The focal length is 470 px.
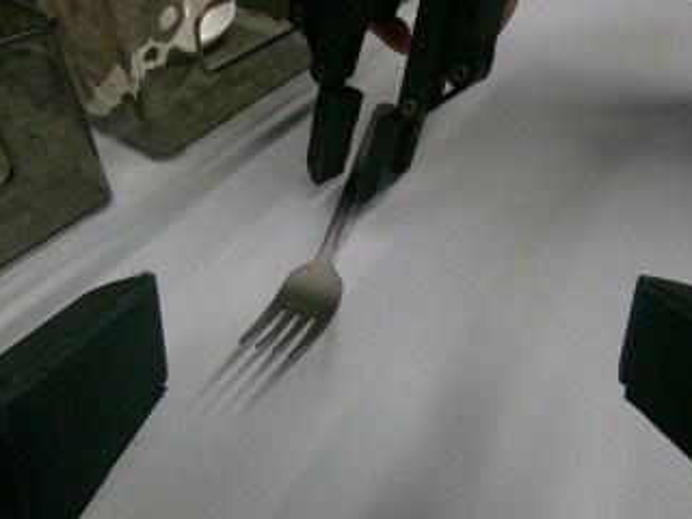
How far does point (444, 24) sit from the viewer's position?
0.519ft

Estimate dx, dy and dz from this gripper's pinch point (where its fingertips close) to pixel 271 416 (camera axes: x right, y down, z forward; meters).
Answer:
(-0.035, 0.043, 0.037)

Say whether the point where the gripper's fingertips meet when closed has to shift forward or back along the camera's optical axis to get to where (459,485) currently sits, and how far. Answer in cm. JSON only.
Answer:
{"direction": "forward", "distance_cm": 2.5}

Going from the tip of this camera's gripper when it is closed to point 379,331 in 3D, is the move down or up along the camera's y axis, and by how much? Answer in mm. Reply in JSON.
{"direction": "down", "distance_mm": 19}

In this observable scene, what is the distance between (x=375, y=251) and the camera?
0.663 feet

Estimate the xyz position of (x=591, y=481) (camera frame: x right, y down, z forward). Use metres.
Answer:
(0.075, 0.068, 0.141)

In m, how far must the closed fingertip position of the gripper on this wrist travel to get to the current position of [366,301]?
0.070

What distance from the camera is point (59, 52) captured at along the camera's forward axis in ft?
0.536

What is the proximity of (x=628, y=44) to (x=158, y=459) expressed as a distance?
1.410ft

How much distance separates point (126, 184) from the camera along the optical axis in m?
0.222

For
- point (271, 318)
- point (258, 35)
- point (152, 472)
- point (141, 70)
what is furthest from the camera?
point (258, 35)

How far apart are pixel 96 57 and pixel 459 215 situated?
0.176m

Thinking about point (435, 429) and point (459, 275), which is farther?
point (459, 275)

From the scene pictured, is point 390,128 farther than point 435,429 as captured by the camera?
Yes

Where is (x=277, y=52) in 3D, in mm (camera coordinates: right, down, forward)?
(-39, -117, 267)

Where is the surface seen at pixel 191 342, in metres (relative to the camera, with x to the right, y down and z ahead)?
(-0.055, 0.030, 0.167)

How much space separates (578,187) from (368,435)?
0.173 meters

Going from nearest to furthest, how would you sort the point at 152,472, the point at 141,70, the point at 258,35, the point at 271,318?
the point at 152,472 < the point at 271,318 < the point at 141,70 < the point at 258,35

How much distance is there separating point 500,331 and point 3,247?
191mm

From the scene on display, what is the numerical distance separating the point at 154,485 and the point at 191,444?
14mm

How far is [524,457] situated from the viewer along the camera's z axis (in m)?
0.145

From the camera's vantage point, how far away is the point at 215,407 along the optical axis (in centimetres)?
15.1

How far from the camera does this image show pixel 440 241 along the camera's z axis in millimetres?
208

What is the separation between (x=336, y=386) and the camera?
6.24 inches

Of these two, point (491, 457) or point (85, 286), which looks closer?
point (491, 457)

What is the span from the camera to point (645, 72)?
0.337m

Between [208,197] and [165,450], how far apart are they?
116 millimetres
